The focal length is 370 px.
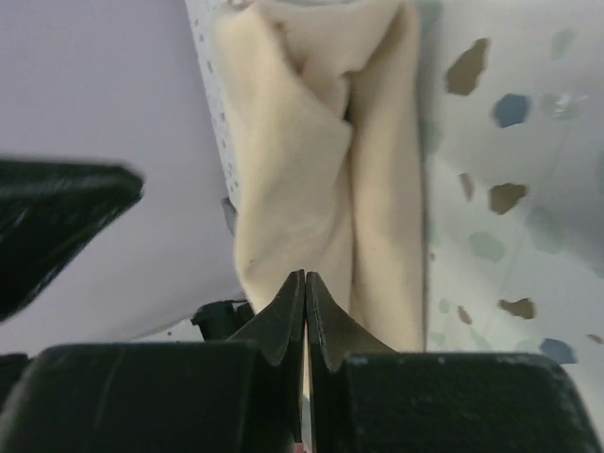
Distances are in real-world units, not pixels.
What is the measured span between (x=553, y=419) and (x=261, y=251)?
0.158 m

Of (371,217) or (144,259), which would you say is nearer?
(371,217)

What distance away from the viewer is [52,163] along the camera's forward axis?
13.1 centimetres

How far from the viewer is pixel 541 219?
13.9cm

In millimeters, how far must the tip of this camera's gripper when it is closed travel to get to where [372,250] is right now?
63

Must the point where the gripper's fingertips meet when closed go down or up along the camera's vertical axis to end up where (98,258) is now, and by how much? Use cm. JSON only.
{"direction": "down", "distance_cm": 3.3}

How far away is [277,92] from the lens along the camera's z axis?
146mm

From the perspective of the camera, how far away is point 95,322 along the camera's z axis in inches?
31.87

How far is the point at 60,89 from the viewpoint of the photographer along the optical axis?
21.83 inches

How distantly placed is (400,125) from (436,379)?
146 millimetres

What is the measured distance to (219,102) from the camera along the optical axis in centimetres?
54.2

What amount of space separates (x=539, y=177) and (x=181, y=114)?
0.639m

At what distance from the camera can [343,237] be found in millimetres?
202

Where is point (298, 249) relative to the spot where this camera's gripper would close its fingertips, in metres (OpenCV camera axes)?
(-0.004, -0.009, 0.040)

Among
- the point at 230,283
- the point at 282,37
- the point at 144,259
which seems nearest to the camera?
the point at 282,37

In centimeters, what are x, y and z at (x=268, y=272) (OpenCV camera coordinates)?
(-2.1, 2.0, 19.0)

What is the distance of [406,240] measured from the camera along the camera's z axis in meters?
0.196

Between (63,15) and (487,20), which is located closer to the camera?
(487,20)

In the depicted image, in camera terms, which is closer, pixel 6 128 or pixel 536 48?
pixel 536 48

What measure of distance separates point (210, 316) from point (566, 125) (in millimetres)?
515

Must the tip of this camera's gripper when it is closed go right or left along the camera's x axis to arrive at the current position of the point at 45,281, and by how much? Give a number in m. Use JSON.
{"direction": "left", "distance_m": 0.106}

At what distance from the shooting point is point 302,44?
0.144 m

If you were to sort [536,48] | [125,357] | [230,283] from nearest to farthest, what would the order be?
[125,357], [536,48], [230,283]

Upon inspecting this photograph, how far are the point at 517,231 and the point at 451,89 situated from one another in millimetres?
65

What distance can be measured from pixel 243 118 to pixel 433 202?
4.07 inches

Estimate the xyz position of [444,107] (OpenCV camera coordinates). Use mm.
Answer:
(60, -55, 163)

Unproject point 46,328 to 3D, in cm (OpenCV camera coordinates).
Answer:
(-54.5, 20.0, 76.0)
